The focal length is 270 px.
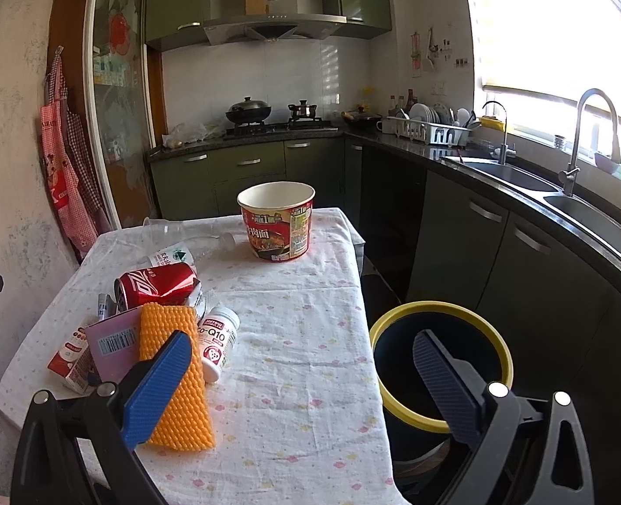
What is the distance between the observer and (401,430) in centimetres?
26.8

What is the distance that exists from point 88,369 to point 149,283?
14.6 centimetres

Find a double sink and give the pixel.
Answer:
(545,190)

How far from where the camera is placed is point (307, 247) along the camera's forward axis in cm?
47.6

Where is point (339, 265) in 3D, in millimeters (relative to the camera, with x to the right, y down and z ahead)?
(49, 21, 442)

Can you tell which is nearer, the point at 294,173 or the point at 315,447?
the point at 315,447

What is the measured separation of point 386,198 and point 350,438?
1.19 metres

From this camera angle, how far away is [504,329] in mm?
603

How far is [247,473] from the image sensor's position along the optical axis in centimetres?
17.0

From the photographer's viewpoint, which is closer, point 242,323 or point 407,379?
point 242,323

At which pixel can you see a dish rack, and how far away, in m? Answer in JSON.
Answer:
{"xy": [425, 129], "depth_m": 1.173}

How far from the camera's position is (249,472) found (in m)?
0.17

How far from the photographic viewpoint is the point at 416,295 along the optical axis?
3.635ft

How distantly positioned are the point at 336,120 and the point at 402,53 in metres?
0.78

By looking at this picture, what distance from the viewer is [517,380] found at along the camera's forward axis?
53.0 centimetres

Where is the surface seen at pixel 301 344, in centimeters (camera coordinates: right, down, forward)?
(-1.1, 10.8, 30.5)

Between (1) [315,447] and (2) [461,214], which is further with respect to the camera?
(2) [461,214]

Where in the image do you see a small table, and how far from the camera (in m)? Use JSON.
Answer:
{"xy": [305, 322], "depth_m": 0.337}

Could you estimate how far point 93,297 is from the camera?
371 millimetres

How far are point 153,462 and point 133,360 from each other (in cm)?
10.7
